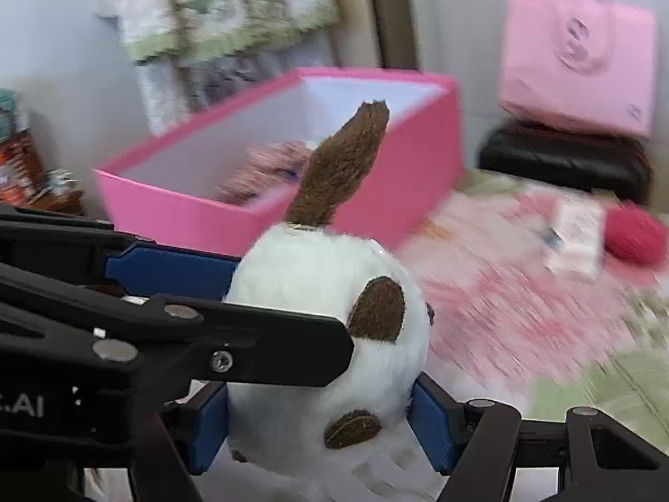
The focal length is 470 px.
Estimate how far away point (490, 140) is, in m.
0.886
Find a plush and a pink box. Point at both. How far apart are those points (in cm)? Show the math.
Plush: pixel (309, 269), depth ≈ 13.3 cm
Pink box: pixel (418, 172), depth ≈ 38.9 cm
Difference in the image plane ≈ 12.3 cm
Depth difference = 38.9 - 13.3 = 25.6 cm
Straight-line distance = √(difference in the image plane² + depth difference²) = √(12.3² + 25.6²) = 28.4 cm
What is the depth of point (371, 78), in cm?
47.0
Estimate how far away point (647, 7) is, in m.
0.661
